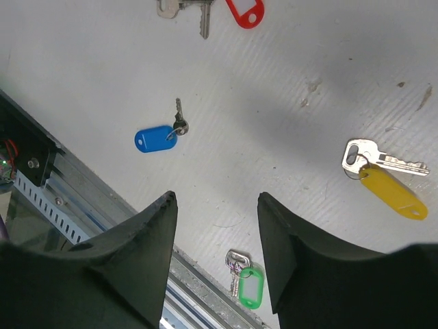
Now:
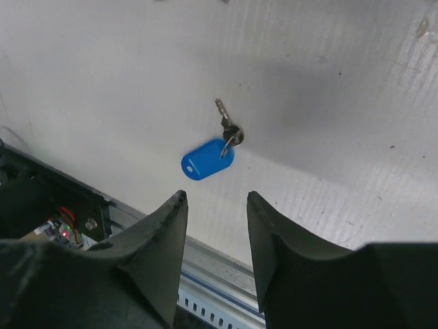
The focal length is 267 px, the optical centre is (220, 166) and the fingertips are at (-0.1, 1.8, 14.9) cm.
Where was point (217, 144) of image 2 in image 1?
[167, 130]
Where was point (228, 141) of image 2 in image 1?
[175, 129]
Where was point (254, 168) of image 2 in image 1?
[188, 156]
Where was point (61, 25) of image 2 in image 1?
out of view
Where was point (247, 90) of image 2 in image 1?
[199, 100]
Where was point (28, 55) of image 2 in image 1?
out of view
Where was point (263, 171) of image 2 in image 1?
[192, 160]
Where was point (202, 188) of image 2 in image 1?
[144, 159]
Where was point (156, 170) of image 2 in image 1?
[112, 134]
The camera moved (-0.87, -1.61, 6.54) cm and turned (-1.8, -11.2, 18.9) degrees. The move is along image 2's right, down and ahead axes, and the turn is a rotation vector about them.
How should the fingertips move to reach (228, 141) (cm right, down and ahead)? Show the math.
Match in image 1: (175, 129)
Lens distortion: small
With the camera's turn undone = (175, 129) rotated by (1.8, 11.2, -18.9) degrees = (216, 129)
Disparity in x = 216 - 228 = -12 px
Pixels from centre = 216 - 220 = -4 px
Depth = (focal length * move right - pixels from centre * move ahead) / disparity = (267 * (-0.87) - (-4) * 6.54) / (-12) = (-232.29 - (-26.16)) / (-12) = -206.13 / (-12) = 17.2 cm
Right of the camera = (x - centre x) * depth / focal length = (228 - 220) * 17.2 / 267 = 0.5 cm
Down from the camera = (y - centre y) * depth / focal length = (141 - 166) * 17.2 / 267 = -1.6 cm
From the fingertips = (right, down, depth) - fingertips = (0.5, -1.6, 17.2) - (-0.1, 1.8, 14.9) = (0.6, -3.4, 2.3) cm
Between the fingers? no
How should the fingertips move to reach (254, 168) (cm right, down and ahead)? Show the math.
Match in image 1: (188, 156)
Lens distortion: small
With the camera's turn undone = (188, 156) rotated by (1.8, 11.2, -18.9) degrees = (237, 150)
Disparity in y = 150 - 168 = -18 px
Pixels from centre = 150 - 166 = -16 px
Depth = (focal length * move down - pixels from centre * move ahead) / disparity = (267 * (-1.61) - (-16) * 6.54) / (-18) = (-429.87 - (-104.64)) / (-18) = -325.23 / (-18) = 18.1 cm
Right of the camera = (x - centre x) * depth / focal length = (254 - 220) * 18.1 / 267 = 2.3 cm
Down from the camera = (y - centre y) * depth / focal length = (168 - 166) * 18.1 / 267 = 0.1 cm
From the fingertips = (right, down, depth) - fingertips = (2.3, 0.1, 18.1) - (-0.1, 1.8, 14.9) = (2.4, -1.7, 3.2) cm
Between the fingers? no
